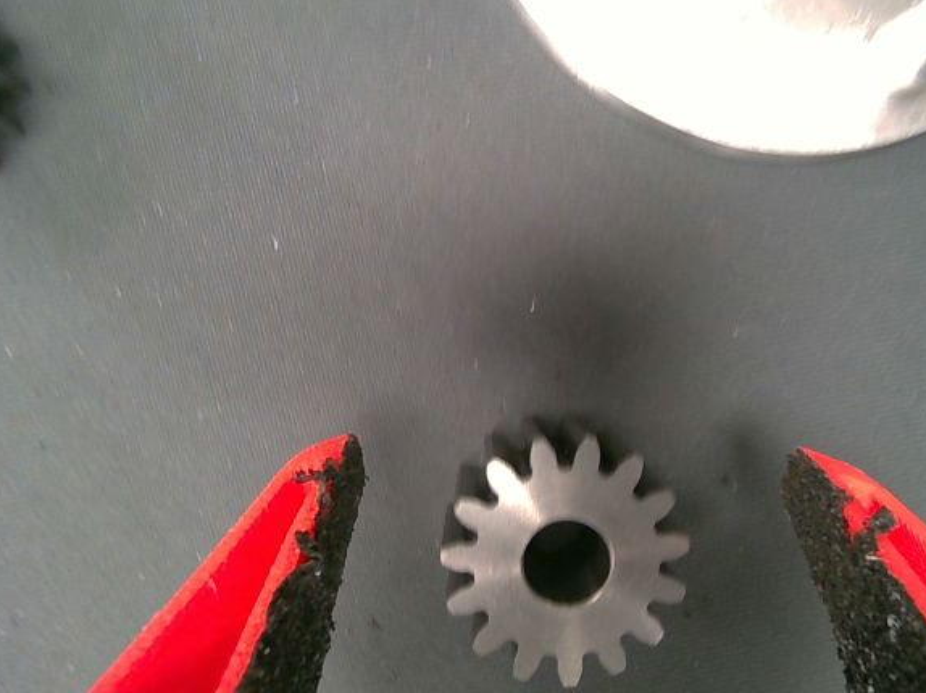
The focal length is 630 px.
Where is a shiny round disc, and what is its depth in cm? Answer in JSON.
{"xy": [755, 36], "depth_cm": 12.6}
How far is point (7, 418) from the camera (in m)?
0.12
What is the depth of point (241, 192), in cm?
12.4
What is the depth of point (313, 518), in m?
0.08
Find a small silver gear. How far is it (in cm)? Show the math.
Location: (576, 495)
Endpoints: (442, 560), (667, 560)
Size in pixels = 667 - 442 = 225 px
True size: about 3.7 cm
Distance from the camera = focal length * true size / size in pixels = 630 * 3.7 / 225 = 10.4 cm
